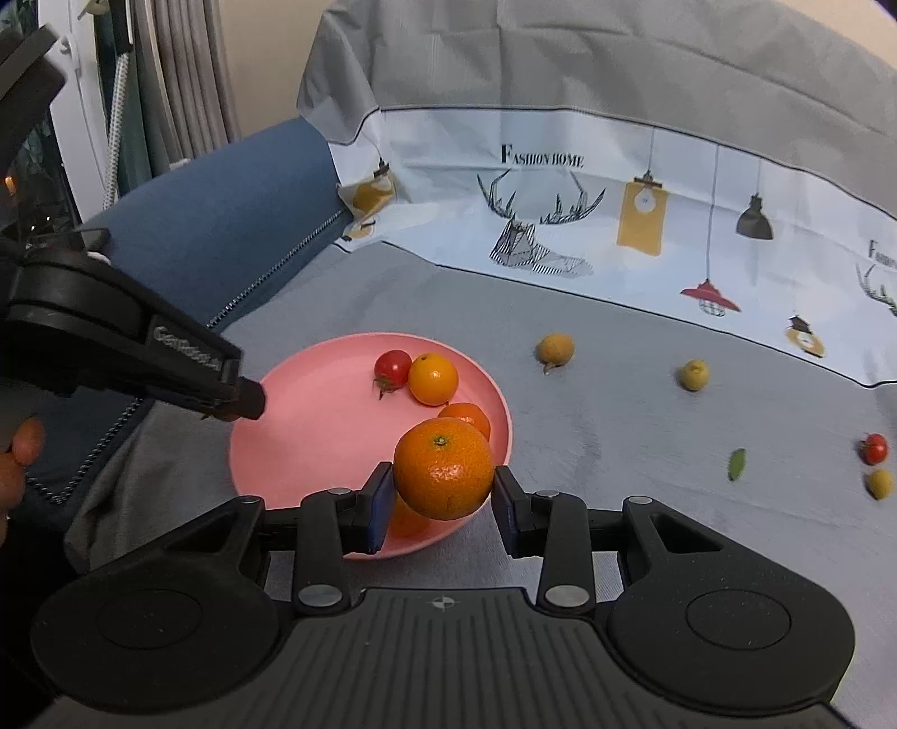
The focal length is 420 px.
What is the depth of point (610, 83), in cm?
42.6
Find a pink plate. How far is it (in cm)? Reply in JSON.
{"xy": [314, 427], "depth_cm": 30.8}
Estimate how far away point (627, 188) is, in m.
0.487
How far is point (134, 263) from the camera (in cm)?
27.1
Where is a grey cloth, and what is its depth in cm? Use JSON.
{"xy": [617, 449], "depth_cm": 29.2}
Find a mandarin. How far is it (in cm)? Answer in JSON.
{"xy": [444, 469], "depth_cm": 12.3}
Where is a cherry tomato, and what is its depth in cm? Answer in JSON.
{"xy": [393, 368], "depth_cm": 32.7}
